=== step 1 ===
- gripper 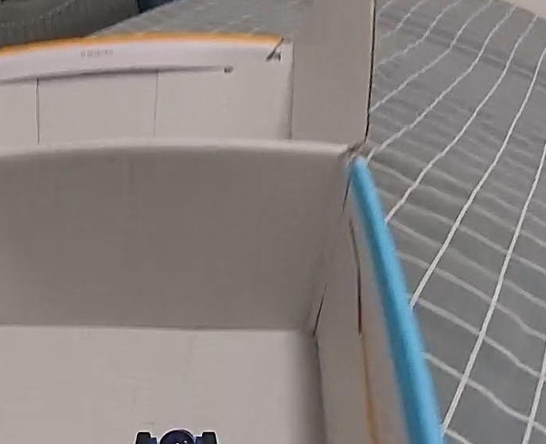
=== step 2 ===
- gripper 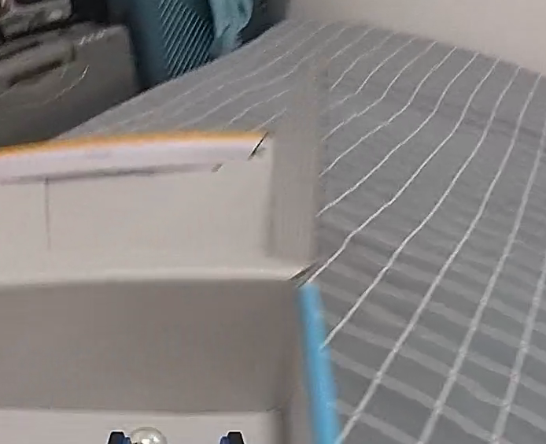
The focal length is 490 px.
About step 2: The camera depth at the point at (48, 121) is 76.6 cm.
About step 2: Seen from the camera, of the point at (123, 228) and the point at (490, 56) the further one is the point at (490, 56).
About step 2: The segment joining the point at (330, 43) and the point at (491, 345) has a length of 83.5 cm.
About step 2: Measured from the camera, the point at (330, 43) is 104.3 cm away.
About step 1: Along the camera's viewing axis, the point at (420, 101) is 57.9 cm out.
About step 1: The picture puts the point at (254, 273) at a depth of 24.0 cm.
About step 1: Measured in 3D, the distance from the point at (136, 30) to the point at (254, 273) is 62.2 cm.
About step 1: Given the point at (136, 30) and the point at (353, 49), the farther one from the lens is the point at (136, 30).
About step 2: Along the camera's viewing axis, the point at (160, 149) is 46.0 cm out.
